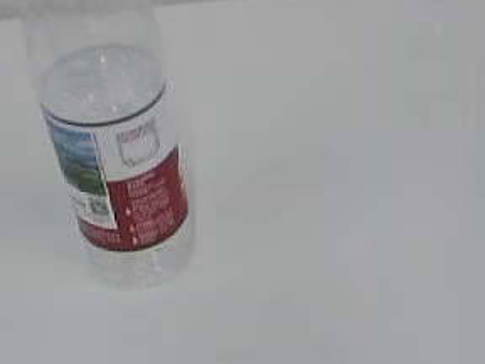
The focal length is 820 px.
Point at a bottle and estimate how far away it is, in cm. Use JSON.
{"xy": [90, 16], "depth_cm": 35.3}
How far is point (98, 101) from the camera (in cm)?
37.4
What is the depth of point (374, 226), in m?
0.493
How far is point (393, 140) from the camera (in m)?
0.540
